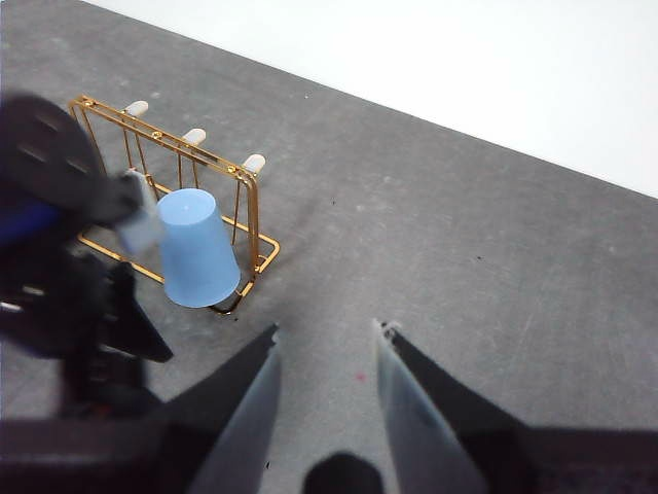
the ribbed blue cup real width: 70 mm
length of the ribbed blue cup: 125 mm
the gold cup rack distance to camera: 466 mm
